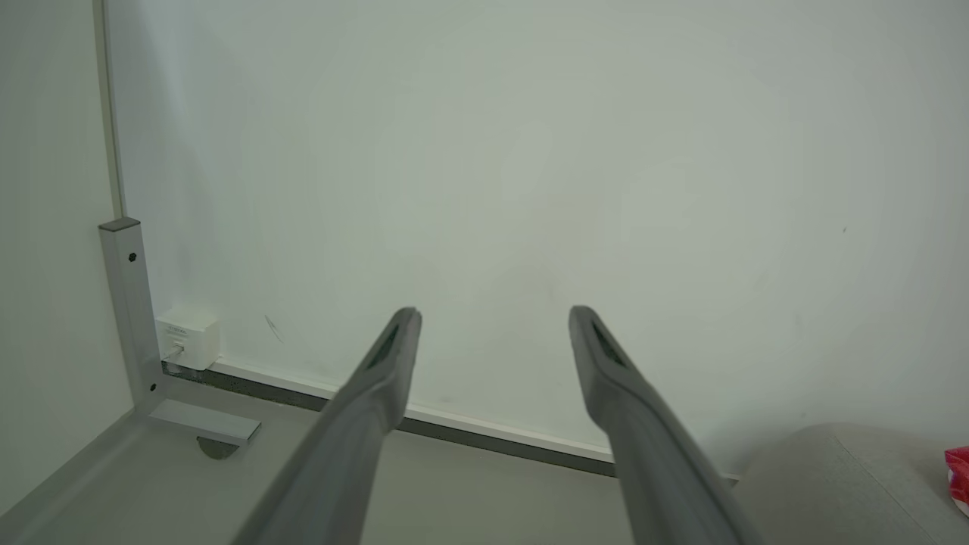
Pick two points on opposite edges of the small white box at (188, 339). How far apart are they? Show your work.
Real size ≈ 10.6 cm
Edge pixels: (188, 309), (188, 367)
Size in the image = 367 − 309 = 58 px
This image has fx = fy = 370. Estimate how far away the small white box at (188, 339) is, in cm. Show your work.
Depth = focal length × real size / size in the image = 370 × 10.6 / 58 = 67.6 cm
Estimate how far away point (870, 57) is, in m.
0.46
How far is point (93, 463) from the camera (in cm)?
53.3
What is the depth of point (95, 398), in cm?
48.3
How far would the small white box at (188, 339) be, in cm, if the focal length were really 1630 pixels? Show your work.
Depth = focal length × real size / size in the image = 1630 × 10.6 / 58 = 297.9 cm
